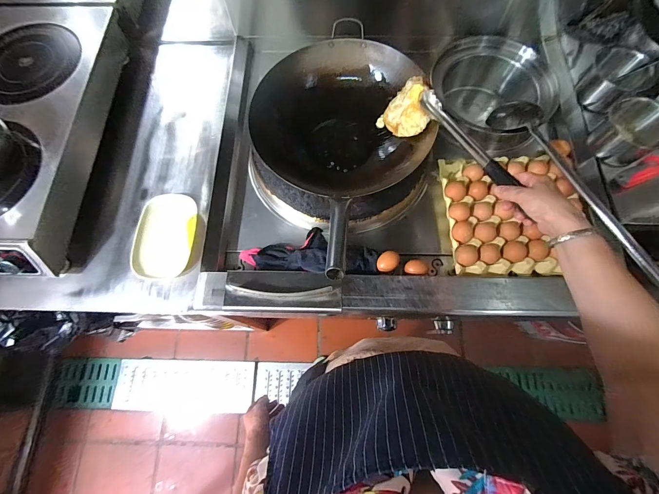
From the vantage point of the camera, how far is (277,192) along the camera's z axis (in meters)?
0.673

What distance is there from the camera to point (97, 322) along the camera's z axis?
3.333 feet

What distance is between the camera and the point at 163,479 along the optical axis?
1.233 metres

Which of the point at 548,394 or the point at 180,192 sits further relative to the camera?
the point at 548,394

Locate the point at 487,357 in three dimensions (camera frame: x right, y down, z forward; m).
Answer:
(0.789, 0.555, 1.560)

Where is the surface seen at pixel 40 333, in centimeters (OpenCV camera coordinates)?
(-92.4, 27.8, 99.5)

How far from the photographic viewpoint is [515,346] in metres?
1.468

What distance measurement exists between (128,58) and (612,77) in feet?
4.416

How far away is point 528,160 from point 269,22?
86.2cm

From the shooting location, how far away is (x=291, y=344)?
1.360 metres

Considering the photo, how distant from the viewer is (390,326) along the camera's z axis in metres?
0.770

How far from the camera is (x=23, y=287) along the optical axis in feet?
3.449

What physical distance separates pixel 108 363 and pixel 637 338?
5.549 ft

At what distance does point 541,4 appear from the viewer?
894mm

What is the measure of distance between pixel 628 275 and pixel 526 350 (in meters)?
1.295

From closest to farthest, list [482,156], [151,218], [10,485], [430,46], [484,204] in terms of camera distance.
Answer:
[482,156] < [484,204] < [151,218] < [430,46] < [10,485]

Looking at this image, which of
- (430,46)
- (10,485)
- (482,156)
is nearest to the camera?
(482,156)

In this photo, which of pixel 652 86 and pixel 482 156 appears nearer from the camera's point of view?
pixel 482 156

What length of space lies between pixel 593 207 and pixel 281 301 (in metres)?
0.684

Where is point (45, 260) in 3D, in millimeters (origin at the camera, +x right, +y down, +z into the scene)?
(-646, 32, 707)

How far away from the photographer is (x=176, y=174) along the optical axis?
33.80 inches

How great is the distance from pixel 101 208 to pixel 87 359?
88.3 centimetres

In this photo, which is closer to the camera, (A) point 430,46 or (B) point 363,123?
(B) point 363,123
